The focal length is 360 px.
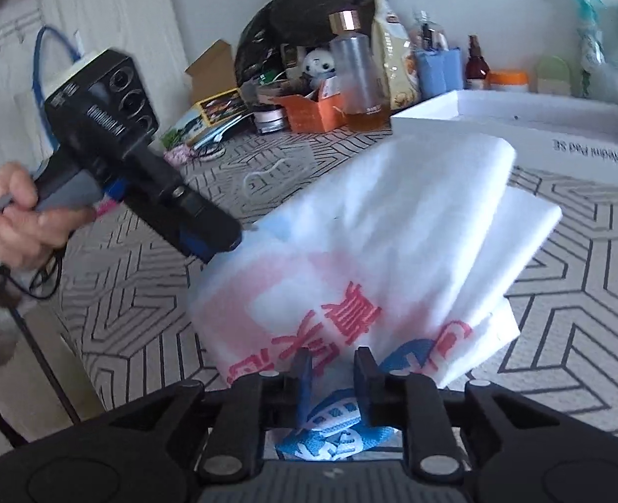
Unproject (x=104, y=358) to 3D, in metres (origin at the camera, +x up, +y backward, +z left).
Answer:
(-0.074, -0.228, 0.148)

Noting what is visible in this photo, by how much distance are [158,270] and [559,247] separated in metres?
0.33

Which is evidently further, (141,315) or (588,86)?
(588,86)

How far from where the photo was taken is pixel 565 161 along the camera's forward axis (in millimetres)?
274

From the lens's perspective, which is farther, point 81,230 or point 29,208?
point 81,230

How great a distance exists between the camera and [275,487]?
4.9 centimetres

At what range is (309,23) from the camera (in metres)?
0.52

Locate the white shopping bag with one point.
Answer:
[379,246]

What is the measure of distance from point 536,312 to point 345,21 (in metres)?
0.46

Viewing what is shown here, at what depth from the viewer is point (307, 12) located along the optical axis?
0.52 metres

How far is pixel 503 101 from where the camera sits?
44.1 centimetres

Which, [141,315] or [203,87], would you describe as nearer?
[141,315]

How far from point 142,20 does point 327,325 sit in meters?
1.22

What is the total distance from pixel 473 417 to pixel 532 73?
2.044 ft

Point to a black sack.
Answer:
(330, 28)

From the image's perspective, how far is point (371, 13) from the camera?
1.463 ft

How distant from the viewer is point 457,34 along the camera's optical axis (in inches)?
20.80

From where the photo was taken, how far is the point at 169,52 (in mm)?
1039

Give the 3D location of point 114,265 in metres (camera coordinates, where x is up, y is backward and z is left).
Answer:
(-0.013, -0.355, 0.207)
